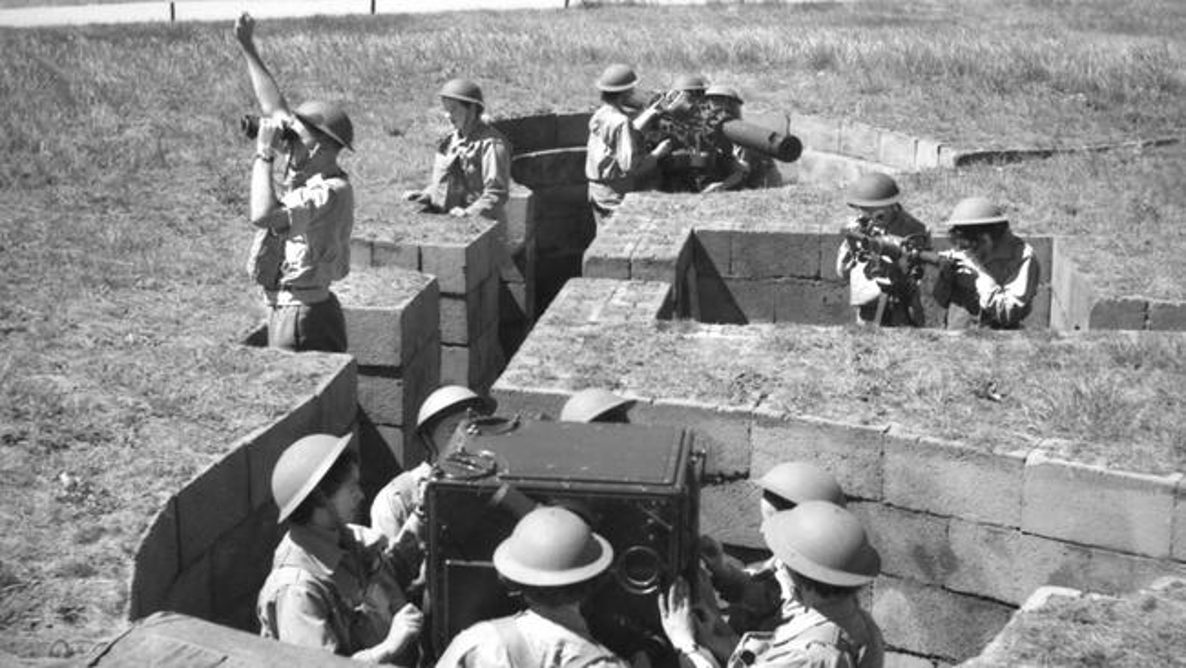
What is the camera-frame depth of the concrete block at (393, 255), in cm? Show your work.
Opposite edges: (371, 251), (420, 257)
Physical size across the view ≈ 32.7 cm
Size in the image = √((420 − 371)² + (257 − 251)²) = 49 px
Focal length ≈ 1550 px
Distance from the camera = focal length × physical size / size in the image = 1550 × 32.7 / 49 = 1034.4 cm
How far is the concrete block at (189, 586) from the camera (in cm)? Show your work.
Opposite edges: (201, 558), (201, 616)
Physical size across the view ≈ 24.3 cm
Size in the image = 616 − 558 = 58 px
Distance from the camera = focal length × physical size / size in the image = 1550 × 24.3 / 58 = 649.4 cm
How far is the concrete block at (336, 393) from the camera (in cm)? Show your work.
Opposite edges: (337, 354), (339, 434)
Physical size across the view ≈ 40.4 cm
Size in the image = √((339 − 337)² + (434 − 354)²) = 80 px
Distance from the camera = focal length × physical size / size in the image = 1550 × 40.4 / 80 = 782.8 cm
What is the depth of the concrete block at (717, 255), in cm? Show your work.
Opposite edges: (724, 230), (725, 277)
Physical size across the view ≈ 33.0 cm
Size in the image = √((725 − 724)² + (277 − 230)²) = 47 px
Distance from the camera = focal length × physical size / size in the image = 1550 × 33.0 / 47 = 1088.3 cm
